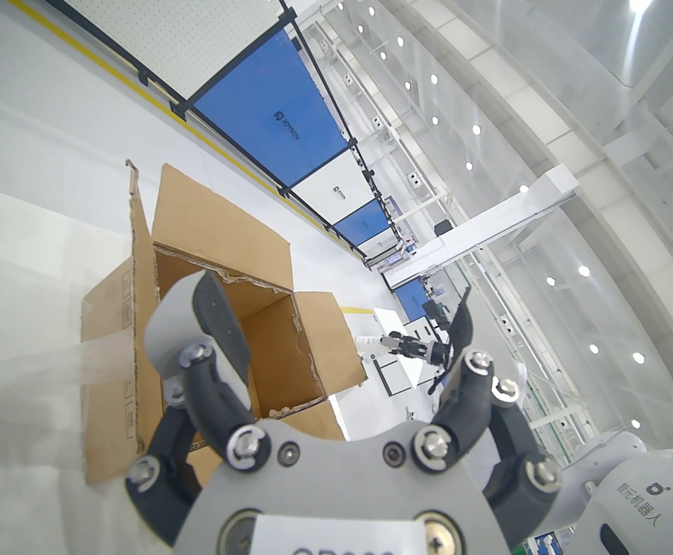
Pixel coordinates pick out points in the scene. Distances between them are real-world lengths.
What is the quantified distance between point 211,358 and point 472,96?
273.46 inches

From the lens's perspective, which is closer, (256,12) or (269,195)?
(256,12)

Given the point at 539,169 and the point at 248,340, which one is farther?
the point at 539,169

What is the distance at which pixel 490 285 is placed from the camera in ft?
22.146

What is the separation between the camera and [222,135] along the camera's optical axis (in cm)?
221.9

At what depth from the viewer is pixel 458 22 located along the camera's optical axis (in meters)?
4.628

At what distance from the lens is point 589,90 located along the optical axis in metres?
3.463

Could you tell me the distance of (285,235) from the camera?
2.713 m

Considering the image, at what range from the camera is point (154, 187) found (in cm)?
136.9

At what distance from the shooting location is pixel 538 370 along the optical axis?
5.899 meters

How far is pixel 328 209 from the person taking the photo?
388.9 cm

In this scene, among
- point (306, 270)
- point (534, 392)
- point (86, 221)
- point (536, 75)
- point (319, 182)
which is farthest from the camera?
point (534, 392)

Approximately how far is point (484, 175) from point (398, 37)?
12.584ft

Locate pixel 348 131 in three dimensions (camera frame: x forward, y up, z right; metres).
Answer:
(2.766, 1.636, 0.076)

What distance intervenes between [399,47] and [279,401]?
7.847 m

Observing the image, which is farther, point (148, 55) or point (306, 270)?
point (306, 270)

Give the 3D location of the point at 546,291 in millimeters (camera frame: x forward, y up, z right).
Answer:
(5754, -320, 4846)

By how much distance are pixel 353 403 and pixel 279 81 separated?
282.8 centimetres

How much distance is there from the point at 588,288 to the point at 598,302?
307mm

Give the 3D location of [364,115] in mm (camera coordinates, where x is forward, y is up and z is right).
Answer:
(6059, 3987, 553)

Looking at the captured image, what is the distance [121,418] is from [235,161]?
2662 millimetres

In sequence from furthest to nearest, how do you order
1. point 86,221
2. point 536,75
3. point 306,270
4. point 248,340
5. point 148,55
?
1. point 536,75
2. point 306,270
3. point 148,55
4. point 86,221
5. point 248,340

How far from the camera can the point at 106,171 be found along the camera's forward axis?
1.132 m
